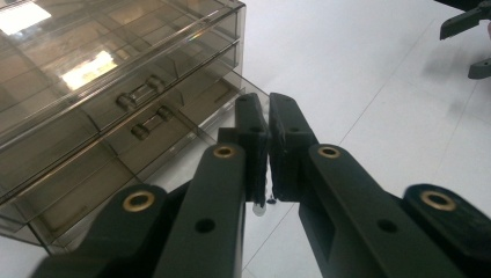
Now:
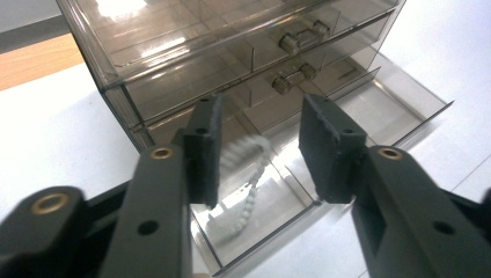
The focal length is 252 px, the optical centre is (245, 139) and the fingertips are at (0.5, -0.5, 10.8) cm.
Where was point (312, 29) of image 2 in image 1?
[147, 84]
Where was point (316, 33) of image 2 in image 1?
[152, 86]
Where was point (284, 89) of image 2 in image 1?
[141, 136]
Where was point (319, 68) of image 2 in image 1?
[181, 105]
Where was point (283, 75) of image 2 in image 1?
[140, 122]
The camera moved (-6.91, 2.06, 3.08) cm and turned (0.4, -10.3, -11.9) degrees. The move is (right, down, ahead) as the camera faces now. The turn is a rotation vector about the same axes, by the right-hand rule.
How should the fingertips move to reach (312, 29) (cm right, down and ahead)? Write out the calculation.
In image 1: (147, 84)
Lens distortion: small
With the camera's turn undone = (147, 84) rotated by (-0.4, 10.3, 11.9) degrees = (208, 75)
Disparity in x = 208 − 312 = -104 px
Pixels from centre = 208 − 245 = -37 px
Depth = (focal length × move right − pixels from centre × move ahead) ÷ disparity = (252 × (-6.91) − (-37) × 3.08) ÷ (-104) = (-1741.32 − (-113.96)) ÷ (-104) = -1627.36 ÷ (-104) = 15.6 cm
Right of the camera = (x − centre x) × depth ÷ focal length = (312 − 245) × 15.6 ÷ 252 = 4.1 cm
Down from the camera = (y − centre y) × depth ÷ focal length = (29 − 139) × 15.6 ÷ 252 = -6.8 cm
From the fingertips = (right, down, depth) − fingertips = (4.1, -6.8, 15.6) − (0.5, -0.5, 10.8) = (3.6, -6.3, 4.8) cm
Between the fingers? no
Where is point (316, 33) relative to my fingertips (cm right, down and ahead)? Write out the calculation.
In image 1: (152, 86)
Lens distortion: small
With the camera's turn undone = (152, 86) rotated by (-0.4, 10.3, 11.9) degrees = (212, 77)
Disparity in x = 212 − 316 = -104 px
Pixels from centre = 212 − 245 = -33 px
Depth = (focal length × move right − pixels from centre × move ahead) ÷ disparity = (252 × (-6.91) − (-33) × 3.08) ÷ (-104) = (-1741.32 − (-101.64)) ÷ (-104) = -1639.68 ÷ (-104) = 15.8 cm
Right of the camera = (x − centre x) × depth ÷ focal length = (316 − 245) × 15.8 ÷ 252 = 4.5 cm
Down from the camera = (y − centre y) × depth ÷ focal length = (33 − 139) × 15.8 ÷ 252 = -6.6 cm
From the fingertips = (right, down, depth) − fingertips = (4.5, -6.6, 15.8) − (0.5, -0.5, 10.8) = (4.0, -6.1, 5.0) cm
Between the fingers? no
